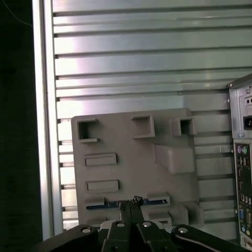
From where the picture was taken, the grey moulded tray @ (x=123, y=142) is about 0.370m away.
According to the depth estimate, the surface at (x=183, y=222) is 0.342m from the camera.
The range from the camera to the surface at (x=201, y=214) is 0.338m.
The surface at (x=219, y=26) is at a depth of 0.399m.
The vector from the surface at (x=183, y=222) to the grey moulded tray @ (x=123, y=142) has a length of 0.165m.
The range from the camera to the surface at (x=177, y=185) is 0.373m.
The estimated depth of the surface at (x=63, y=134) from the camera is 0.373m.
